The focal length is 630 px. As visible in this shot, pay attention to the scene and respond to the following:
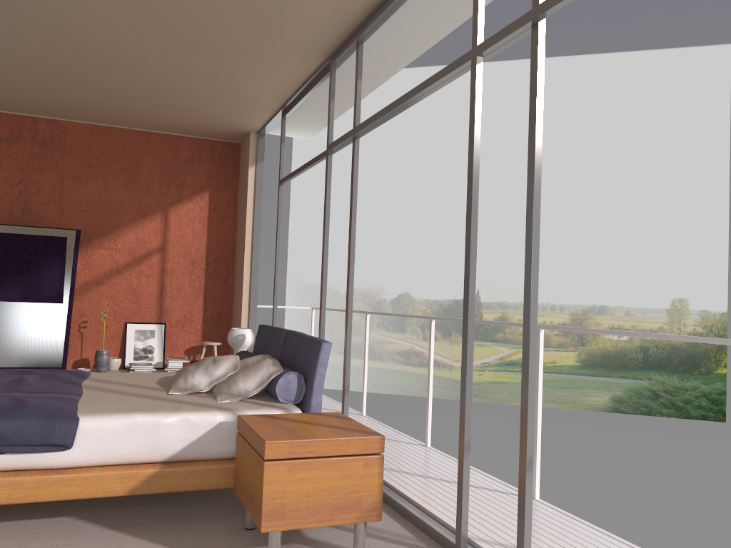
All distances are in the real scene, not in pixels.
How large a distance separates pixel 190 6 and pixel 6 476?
3156mm

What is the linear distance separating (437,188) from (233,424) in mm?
21448

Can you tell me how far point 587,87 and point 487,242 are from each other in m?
6.56

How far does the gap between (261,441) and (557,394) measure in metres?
21.3

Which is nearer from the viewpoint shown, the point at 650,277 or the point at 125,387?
the point at 125,387

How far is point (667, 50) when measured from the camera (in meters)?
22.0

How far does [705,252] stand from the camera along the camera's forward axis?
21269mm

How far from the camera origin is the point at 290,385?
3684mm

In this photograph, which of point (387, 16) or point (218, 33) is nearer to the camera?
point (387, 16)

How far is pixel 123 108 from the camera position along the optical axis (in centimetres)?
682

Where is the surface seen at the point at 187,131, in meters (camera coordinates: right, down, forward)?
(-2.17, -1.73, 7.70)

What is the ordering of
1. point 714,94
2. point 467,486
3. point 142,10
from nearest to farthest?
point 467,486, point 142,10, point 714,94

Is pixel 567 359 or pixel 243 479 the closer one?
pixel 243 479

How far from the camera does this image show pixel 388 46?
4.90 metres

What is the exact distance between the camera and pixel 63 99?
660 centimetres

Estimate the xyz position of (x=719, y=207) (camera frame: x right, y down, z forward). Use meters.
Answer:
(11.86, -2.24, 21.23)

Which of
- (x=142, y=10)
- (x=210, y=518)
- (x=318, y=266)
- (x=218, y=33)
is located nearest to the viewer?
(x=210, y=518)

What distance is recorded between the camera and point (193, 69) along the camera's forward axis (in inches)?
219

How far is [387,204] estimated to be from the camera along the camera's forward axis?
2471cm

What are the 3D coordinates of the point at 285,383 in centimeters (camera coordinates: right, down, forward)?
(-47, 64, 368)

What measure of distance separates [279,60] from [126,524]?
146 inches

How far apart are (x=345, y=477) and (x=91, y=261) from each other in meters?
5.64

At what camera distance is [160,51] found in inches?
204
